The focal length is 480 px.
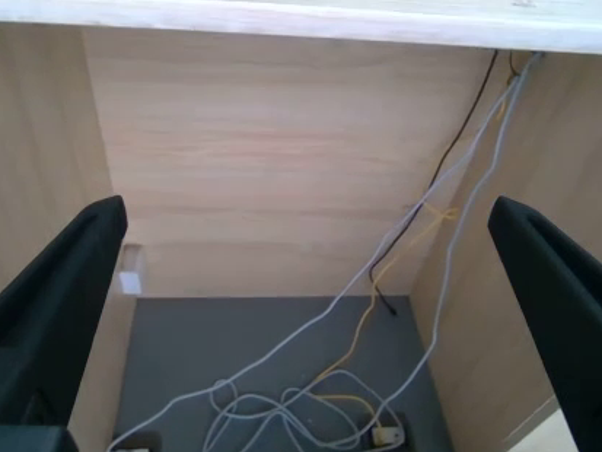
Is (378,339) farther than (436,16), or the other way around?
(378,339)

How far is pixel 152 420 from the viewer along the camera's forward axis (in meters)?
1.040

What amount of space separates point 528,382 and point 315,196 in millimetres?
530

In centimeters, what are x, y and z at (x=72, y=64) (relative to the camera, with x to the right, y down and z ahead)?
(-33.9, -23.7, 70.9)

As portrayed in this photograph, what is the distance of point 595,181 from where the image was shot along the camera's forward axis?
28.46 inches

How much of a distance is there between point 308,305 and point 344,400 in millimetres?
257

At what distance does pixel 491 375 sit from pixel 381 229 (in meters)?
0.386

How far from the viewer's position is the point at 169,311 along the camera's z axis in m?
1.216

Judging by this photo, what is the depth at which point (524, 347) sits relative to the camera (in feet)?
2.871

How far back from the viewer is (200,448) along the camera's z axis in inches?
40.43

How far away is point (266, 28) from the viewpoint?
0.275 m

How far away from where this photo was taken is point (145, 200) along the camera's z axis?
3.293 feet

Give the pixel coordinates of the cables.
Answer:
(306, 382)

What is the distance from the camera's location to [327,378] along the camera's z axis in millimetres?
1158

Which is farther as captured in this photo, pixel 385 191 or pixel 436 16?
pixel 385 191

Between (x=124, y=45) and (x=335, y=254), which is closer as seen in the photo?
(x=124, y=45)

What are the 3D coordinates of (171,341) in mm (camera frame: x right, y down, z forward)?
(-314, 282, 1162)

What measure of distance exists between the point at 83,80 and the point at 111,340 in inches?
20.74
